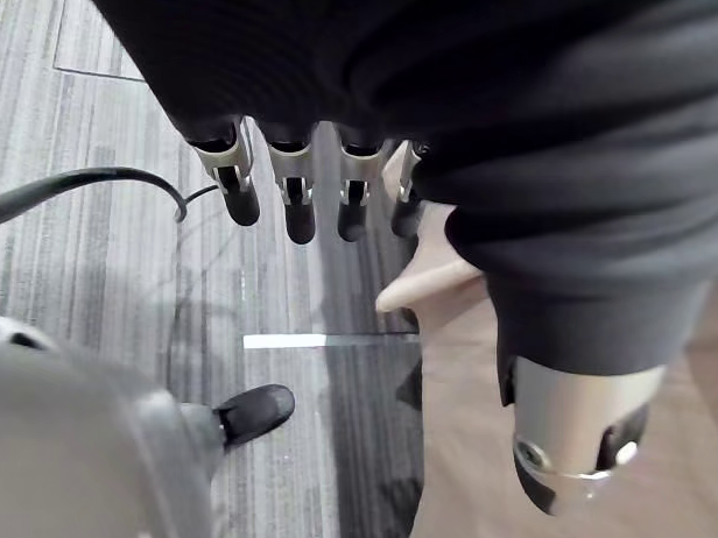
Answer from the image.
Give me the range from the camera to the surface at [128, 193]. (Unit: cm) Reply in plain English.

Estimated at 59.7 centimeters.

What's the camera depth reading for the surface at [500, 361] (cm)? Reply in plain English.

The depth is 7.8 centimeters.

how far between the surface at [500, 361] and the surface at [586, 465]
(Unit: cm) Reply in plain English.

Roughly 2.6 centimeters.

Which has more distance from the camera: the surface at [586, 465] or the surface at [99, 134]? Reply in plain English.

That would be the surface at [99, 134].

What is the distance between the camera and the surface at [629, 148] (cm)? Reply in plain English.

Somewhere near 4.3 centimeters.

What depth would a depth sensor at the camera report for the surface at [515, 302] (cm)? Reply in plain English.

The camera is 6.3 centimeters from the surface at [515, 302].

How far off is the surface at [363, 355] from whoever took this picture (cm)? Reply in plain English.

I'd say 61.9 centimeters.

